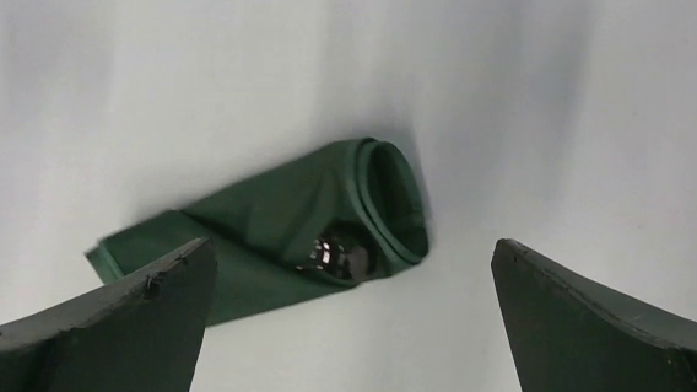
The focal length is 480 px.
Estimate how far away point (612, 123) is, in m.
0.26
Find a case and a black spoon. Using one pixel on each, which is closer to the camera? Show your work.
Case: at (266, 221), depth ≈ 33.1 cm
Black spoon: at (340, 253), depth ≈ 29.7 cm
Depths: 29.7 < 33.1
Closer: black spoon
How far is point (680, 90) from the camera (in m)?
0.24
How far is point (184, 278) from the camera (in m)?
0.12
